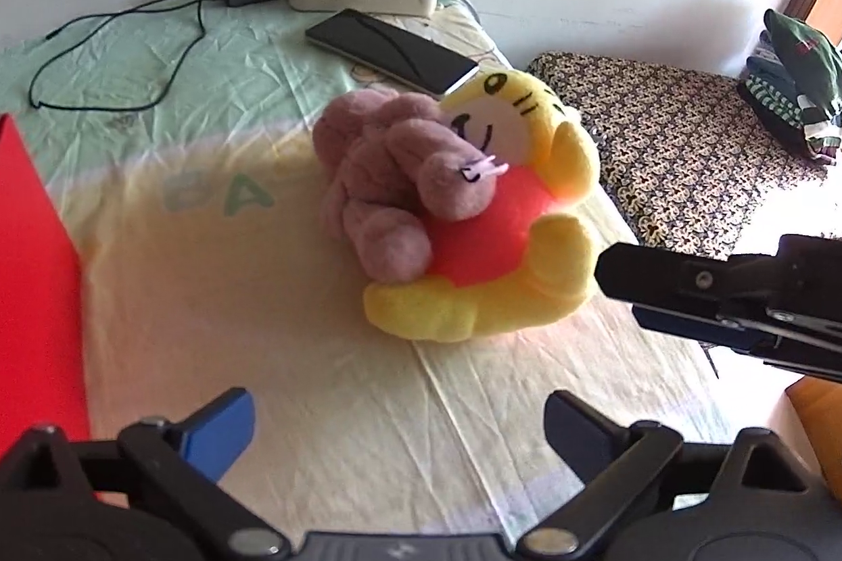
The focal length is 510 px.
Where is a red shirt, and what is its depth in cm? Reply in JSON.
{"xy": [492, 243], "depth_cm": 25.0}
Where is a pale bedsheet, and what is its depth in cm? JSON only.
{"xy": [255, 297], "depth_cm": 28.9}
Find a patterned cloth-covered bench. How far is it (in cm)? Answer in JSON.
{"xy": [681, 142], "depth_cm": 65.3}
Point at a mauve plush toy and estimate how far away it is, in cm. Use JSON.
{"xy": [390, 176], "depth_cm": 26.5}
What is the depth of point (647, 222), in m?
0.547
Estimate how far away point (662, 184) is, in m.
0.589
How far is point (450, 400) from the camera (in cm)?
26.8
